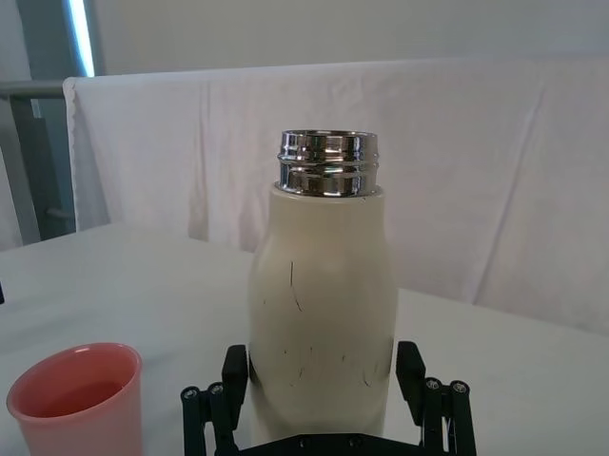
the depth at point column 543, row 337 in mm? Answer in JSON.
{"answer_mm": 416}
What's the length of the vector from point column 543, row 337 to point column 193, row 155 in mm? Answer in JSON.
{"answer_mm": 654}
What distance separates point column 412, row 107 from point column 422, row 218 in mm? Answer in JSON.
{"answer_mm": 155}
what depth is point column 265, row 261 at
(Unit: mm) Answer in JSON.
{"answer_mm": 154}
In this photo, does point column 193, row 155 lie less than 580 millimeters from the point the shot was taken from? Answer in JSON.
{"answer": false}
